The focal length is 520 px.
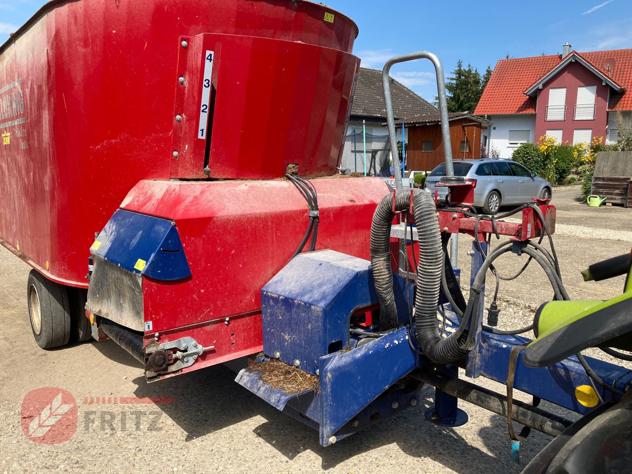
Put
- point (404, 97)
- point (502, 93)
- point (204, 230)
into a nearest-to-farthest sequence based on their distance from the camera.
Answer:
1. point (204, 230)
2. point (404, 97)
3. point (502, 93)

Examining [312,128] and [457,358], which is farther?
[312,128]

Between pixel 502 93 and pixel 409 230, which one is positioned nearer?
pixel 409 230

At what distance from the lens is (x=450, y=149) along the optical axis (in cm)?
272

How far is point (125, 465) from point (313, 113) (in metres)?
2.50

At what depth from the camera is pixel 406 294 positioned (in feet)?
10.2

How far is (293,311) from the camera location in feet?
9.58

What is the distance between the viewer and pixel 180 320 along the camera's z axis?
116 inches

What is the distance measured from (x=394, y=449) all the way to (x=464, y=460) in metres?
0.40

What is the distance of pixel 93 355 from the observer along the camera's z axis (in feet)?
14.9

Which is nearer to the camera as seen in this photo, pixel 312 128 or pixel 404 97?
pixel 312 128

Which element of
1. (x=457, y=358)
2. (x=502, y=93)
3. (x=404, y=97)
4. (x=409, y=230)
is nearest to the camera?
(x=457, y=358)

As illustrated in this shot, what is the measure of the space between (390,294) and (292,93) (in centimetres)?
151

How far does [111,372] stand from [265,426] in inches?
62.6

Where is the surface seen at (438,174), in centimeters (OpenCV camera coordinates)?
(334, -170, 1422)

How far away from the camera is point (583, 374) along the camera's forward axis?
2064mm

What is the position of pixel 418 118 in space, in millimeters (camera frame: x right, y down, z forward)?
(4104, -4737, 20828)

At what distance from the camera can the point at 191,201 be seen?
300cm

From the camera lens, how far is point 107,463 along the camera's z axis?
296 centimetres

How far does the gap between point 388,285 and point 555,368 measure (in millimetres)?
917

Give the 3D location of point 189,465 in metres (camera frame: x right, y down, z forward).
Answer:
(-0.71, 1.28, 2.92)

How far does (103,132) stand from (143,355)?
1.46 m

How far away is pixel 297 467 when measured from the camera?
9.52ft
